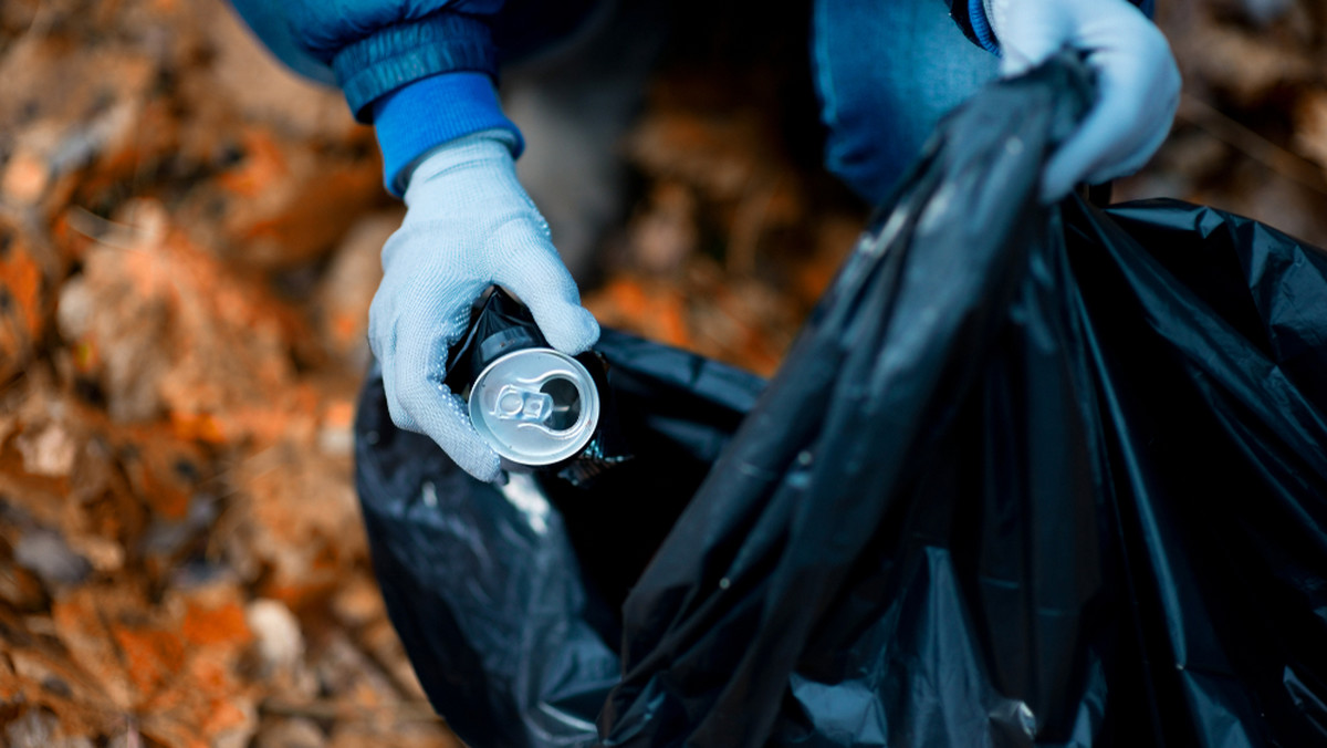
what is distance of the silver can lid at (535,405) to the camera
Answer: 375mm
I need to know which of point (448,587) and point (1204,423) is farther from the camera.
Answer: point (448,587)
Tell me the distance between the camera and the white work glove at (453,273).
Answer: 411mm
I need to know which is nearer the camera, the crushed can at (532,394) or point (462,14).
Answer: the crushed can at (532,394)
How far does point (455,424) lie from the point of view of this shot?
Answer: 389mm
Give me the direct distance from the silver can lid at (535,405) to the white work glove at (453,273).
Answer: 80mm
